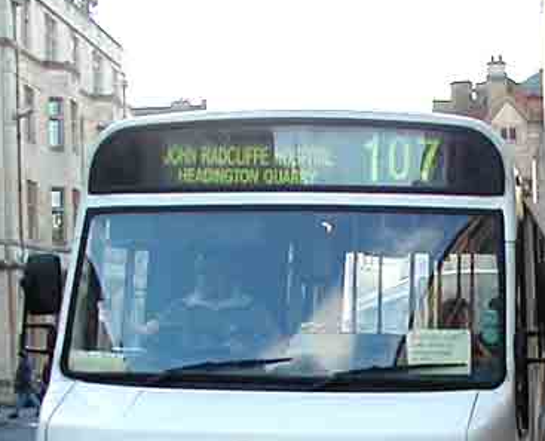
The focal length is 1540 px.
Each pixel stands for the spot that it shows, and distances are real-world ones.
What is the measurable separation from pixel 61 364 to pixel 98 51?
53822 millimetres

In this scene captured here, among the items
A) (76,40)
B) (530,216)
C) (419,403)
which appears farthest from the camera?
(76,40)

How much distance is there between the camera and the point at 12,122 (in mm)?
47859

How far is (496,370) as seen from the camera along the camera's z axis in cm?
691

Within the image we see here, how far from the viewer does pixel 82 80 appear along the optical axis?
187 ft

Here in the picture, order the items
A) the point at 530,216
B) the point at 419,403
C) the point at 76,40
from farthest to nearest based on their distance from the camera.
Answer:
the point at 76,40 → the point at 530,216 → the point at 419,403

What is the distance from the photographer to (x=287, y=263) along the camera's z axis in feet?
23.1

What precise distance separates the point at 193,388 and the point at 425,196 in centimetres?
146

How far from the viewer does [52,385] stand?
7041 millimetres

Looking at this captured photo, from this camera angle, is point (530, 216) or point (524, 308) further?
point (530, 216)

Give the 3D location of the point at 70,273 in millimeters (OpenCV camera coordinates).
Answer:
(-973, 257, 7383)

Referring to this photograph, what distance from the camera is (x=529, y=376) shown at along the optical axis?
7.78 m

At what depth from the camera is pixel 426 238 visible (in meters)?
7.15

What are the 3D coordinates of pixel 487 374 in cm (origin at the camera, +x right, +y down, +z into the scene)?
(96, 69, 688)

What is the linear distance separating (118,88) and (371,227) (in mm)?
56180

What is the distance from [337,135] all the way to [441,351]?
1205mm

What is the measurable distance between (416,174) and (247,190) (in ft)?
2.65

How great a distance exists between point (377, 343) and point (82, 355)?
1382 mm

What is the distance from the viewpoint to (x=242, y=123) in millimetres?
7447

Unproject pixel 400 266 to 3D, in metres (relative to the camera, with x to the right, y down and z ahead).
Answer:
(0.58, 0.21, 7.03)

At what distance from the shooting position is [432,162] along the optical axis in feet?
24.1

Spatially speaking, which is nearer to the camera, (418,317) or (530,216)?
(418,317)

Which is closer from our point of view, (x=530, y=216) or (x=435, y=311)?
(x=435, y=311)
